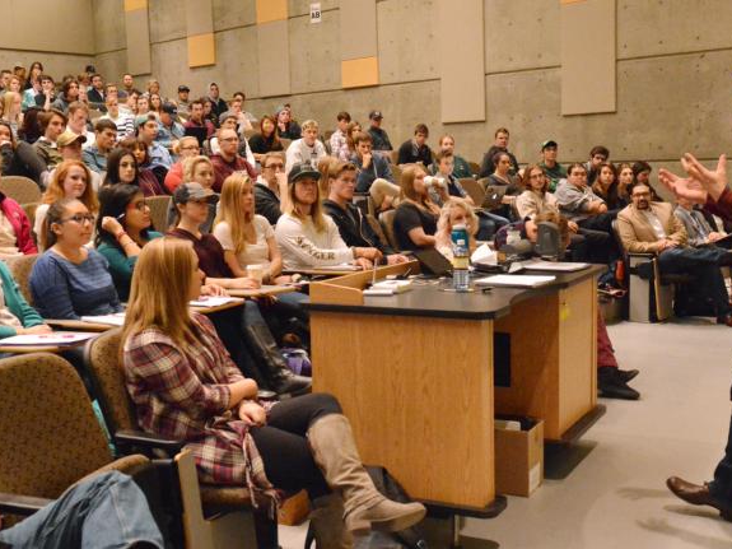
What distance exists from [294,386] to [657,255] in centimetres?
383

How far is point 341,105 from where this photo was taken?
11.7m

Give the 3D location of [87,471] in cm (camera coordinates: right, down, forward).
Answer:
(-70, 50, 223)

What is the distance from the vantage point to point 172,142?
9.27 metres

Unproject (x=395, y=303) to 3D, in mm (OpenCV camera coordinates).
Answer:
(96, 96, 2876)

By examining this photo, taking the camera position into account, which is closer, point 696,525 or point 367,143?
point 696,525

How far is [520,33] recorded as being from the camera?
991cm

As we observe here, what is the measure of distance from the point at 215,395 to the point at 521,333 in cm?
140

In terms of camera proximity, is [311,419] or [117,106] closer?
[311,419]

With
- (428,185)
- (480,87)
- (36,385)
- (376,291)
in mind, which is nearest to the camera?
(36,385)

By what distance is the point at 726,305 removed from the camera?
635 cm

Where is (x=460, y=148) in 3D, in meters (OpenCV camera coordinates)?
(1.15, -1.53, 10.68)

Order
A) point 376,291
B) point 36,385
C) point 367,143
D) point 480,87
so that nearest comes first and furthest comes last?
point 36,385
point 376,291
point 367,143
point 480,87

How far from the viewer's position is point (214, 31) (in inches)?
520

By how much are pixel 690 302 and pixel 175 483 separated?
5.35 metres

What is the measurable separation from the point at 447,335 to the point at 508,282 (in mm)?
631

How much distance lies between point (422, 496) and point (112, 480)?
1240mm

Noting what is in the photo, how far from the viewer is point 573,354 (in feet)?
11.6

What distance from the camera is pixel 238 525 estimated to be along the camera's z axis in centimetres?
241

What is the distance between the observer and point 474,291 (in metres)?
3.14

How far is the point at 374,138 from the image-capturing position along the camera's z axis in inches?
409

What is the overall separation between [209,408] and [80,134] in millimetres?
5131

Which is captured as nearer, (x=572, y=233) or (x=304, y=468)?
(x=304, y=468)
